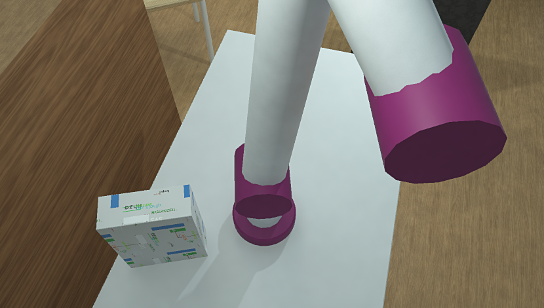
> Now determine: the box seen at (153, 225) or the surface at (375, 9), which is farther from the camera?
box seen at (153, 225)
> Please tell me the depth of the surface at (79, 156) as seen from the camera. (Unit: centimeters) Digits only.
118
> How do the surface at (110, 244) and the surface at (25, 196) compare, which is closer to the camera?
surface at (110, 244)
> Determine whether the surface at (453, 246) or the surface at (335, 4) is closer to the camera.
surface at (335, 4)
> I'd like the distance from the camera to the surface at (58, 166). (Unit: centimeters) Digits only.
110
